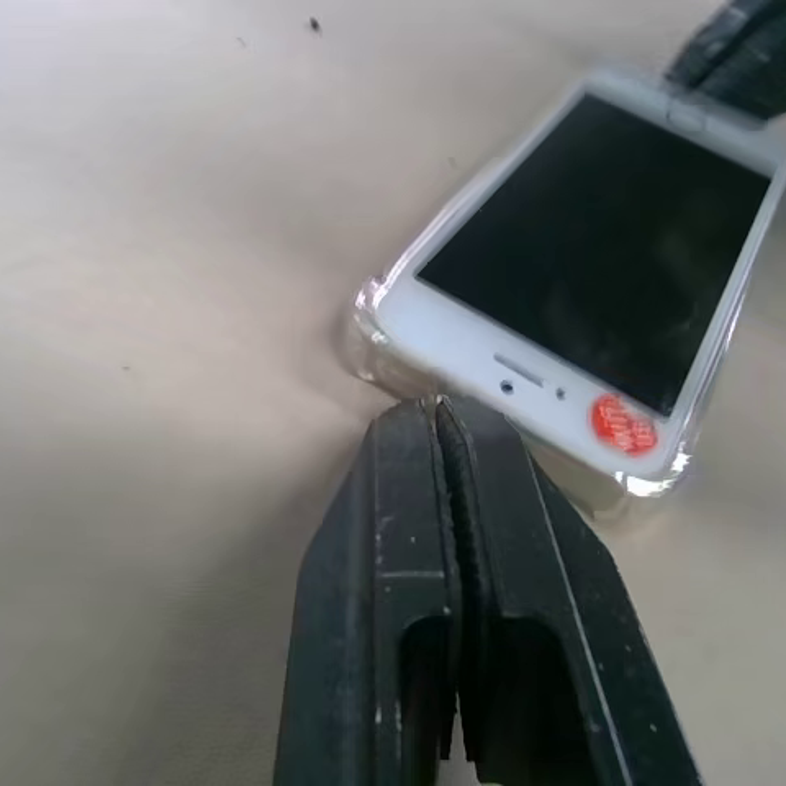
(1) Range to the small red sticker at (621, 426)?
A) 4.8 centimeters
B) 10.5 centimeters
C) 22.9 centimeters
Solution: B
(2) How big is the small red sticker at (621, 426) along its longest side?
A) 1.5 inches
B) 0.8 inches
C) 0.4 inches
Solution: C
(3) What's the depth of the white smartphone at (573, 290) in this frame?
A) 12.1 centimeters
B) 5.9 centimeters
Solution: A
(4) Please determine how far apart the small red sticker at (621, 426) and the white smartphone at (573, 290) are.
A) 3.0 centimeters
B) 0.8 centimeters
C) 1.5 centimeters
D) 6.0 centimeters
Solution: A
